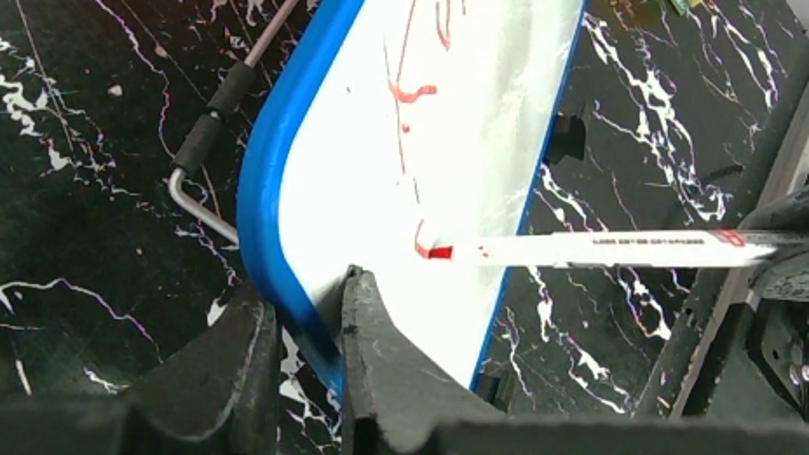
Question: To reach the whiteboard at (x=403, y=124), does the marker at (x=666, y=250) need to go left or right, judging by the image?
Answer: left

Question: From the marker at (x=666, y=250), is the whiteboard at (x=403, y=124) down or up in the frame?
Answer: up

